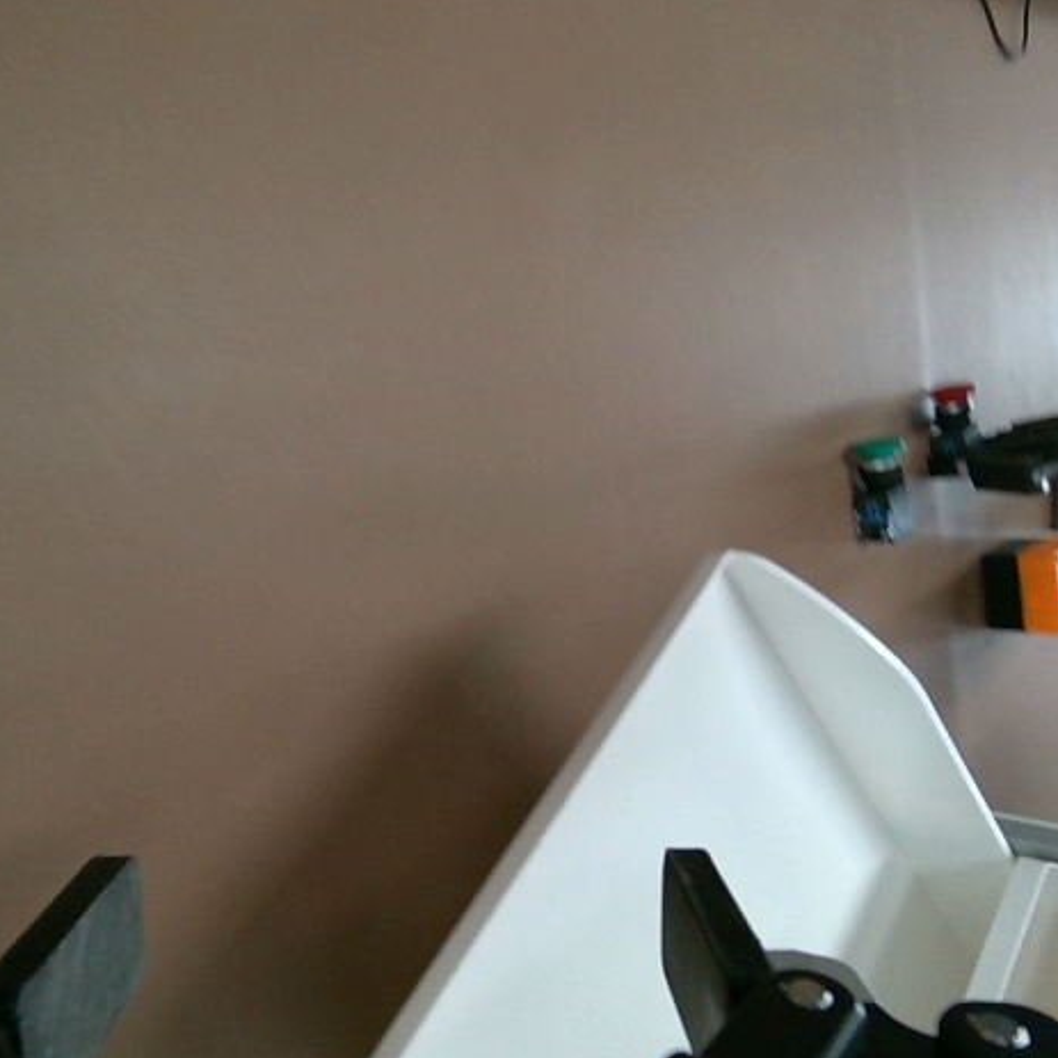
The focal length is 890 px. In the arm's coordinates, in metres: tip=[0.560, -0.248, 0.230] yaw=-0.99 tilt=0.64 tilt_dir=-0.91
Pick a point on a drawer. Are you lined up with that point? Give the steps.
Drawer: at (798, 766)
Going straight down, the gripper lands at: (85, 678)
Error right in the image ≈ 0.261 m
Error up in the image ≈ -0.052 m
Image right, in the arm's axes = (cos(yaw), sin(yaw)) = (cos(-0.99), sin(-0.99)) = (0.549, -0.836)
Image up, in the arm's axes = (-sin(yaw), cos(yaw)) = (0.836, 0.549)
Move = error right * image right + error up * image up = 0.261 * (0.549, -0.836) + (-0.052) * (0.836, 0.549) = (0.100, -0.247) m
Goal = tip + move = (0.560, -0.248) + (0.100, -0.247) = (0.660, -0.495) m
Distance to move = sqrt(0.100^2 + (-0.247)^2) = 0.266 m
Lined up (within 0.02 m)? 0.266 >= 0.02, so no
